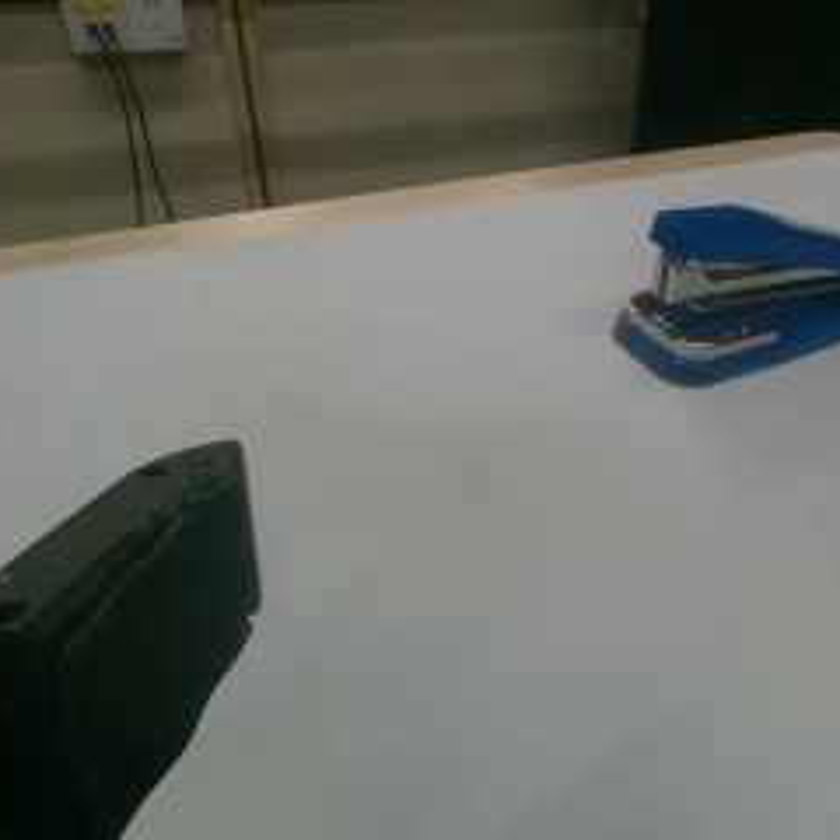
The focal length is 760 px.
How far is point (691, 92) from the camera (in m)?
1.455
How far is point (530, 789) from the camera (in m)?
0.168
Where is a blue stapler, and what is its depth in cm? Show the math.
Pixel: (764, 292)
Endpoints: (754, 211), (754, 369)
Apparent span = 369 - 211 = 158 px
Physical span: about 6.4 cm
Distance from the camera = focal length * physical span / apparent span = 760 * 6.4 / 158 = 30.8 cm
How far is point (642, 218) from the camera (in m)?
0.451
